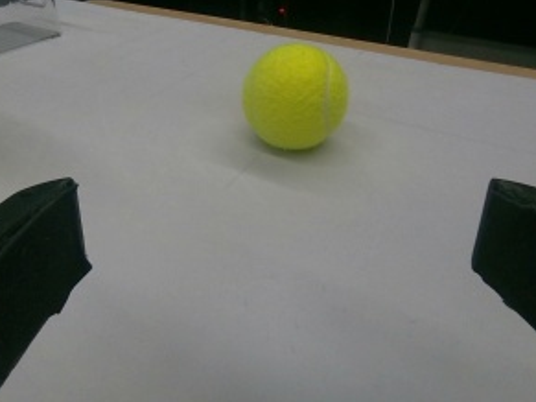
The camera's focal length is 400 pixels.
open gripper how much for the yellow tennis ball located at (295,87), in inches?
around 2.4 in

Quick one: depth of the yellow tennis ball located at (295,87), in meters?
around 0.227 m

